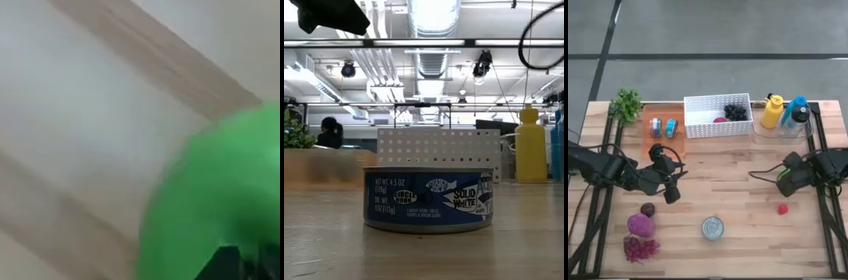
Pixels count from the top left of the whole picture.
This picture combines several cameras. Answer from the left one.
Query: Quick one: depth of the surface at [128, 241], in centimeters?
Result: 19.3
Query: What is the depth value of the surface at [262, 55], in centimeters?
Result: 19.1
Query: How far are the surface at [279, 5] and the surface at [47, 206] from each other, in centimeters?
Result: 11.6
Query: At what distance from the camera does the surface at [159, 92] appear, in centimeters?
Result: 19.4
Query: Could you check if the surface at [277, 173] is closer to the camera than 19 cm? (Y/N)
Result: Y.
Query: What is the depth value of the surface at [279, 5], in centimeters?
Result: 19.1
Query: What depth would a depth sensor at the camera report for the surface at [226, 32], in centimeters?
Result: 19.3
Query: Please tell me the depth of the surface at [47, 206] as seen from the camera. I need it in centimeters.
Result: 19.6
